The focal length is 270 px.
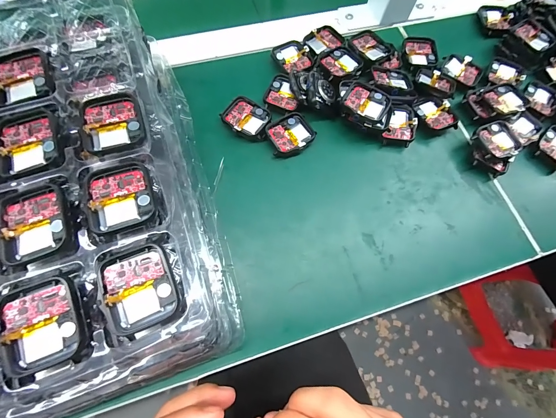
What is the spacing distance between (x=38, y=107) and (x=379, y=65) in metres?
0.305

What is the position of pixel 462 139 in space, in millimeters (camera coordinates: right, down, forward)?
(193, -73, 281)

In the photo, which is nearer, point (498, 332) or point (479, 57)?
point (479, 57)

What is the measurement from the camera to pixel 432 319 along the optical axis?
928 mm

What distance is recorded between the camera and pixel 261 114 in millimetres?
272

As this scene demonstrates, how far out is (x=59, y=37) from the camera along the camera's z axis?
0.696 ft

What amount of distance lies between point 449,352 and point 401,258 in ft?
3.012

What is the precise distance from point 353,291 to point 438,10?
14.82 inches

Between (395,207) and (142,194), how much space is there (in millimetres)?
213

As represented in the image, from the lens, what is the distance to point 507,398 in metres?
0.870

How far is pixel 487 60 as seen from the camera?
313 millimetres

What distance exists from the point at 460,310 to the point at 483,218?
908 millimetres

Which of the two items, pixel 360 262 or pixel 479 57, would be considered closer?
pixel 360 262

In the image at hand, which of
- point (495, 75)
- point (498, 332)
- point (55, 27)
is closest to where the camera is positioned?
point (55, 27)

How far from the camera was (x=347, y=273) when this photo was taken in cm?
23.0

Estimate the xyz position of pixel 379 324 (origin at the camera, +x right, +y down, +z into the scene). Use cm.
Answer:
(34.2, 38.9, 90.3)

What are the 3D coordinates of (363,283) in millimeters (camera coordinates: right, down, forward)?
(73, 63, 228)

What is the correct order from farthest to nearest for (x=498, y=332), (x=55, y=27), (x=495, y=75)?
1. (x=498, y=332)
2. (x=495, y=75)
3. (x=55, y=27)

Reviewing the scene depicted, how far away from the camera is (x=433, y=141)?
280mm

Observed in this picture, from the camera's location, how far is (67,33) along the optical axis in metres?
0.215

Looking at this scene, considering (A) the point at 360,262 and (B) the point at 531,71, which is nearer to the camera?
(A) the point at 360,262

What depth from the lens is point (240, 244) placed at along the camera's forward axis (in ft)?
0.775

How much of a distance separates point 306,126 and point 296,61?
87 millimetres
